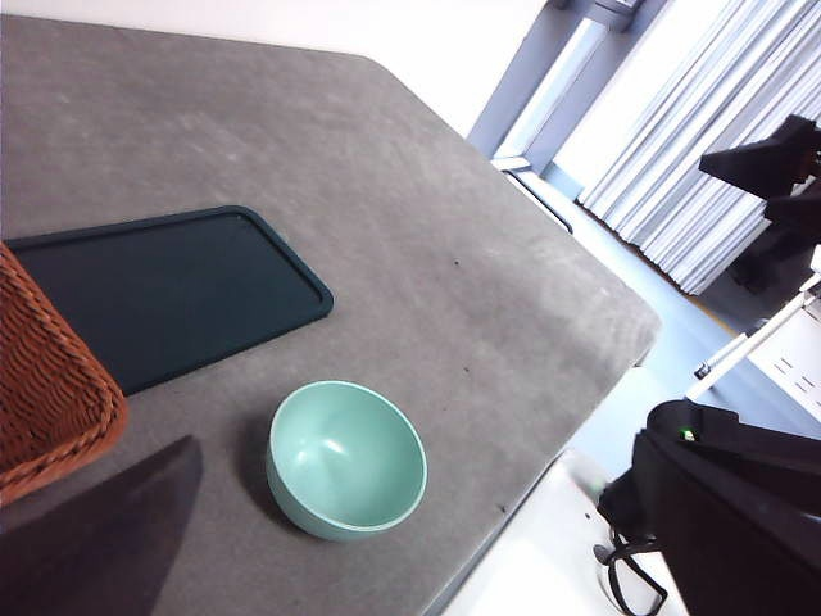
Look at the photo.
Operator: Check: the mint-green bowl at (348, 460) lies to the left of the end effector?
a. Yes b. No
Robot: a
Operator: Going by the picture from the wrist, should the gripper shift up or shift down to point at the mint-green bowl?
a. up b. down
Robot: b
Operator: hmm, the plate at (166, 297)... left of my hand or right?
a. right b. left
Robot: b
Operator: Please tell me the depth of the mint-green bowl as seen from the camera.
a. 465mm b. 992mm
Robot: a
